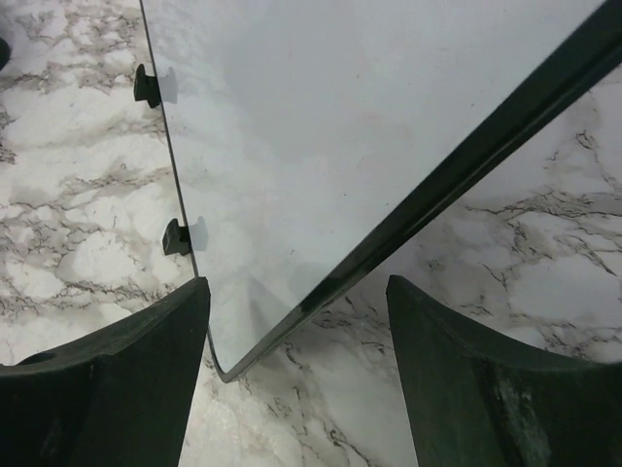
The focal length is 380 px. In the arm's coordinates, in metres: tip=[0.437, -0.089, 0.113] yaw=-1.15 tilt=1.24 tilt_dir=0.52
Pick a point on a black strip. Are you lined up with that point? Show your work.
Black strip: pixel (586, 57)
Where the gripper would land if it went straight down: (298, 286)
Error right in the picture ≈ 0.070 m
Error up in the picture ≈ 0.005 m
Picture right, in the arm's axes = (cos(yaw), sin(yaw)) = (cos(-1.15), sin(-1.15)) = (0.408, -0.913)
Picture up, in the arm's axes = (-sin(yaw), cos(yaw)) = (0.913, 0.408)
Move = error right × picture right + error up × picture up = 0.070 × (0.408, -0.913) + 0.005 × (0.913, 0.408) = (0.033, -0.062) m
New position = tip + move = (0.437, -0.089) + (0.033, -0.062) = (0.470, -0.151) m
Length of the move = √(0.033² + (-0.062)²) = 0.070 m
Lined up (within 0.02 m)? 0.070 ≥ 0.02, so no
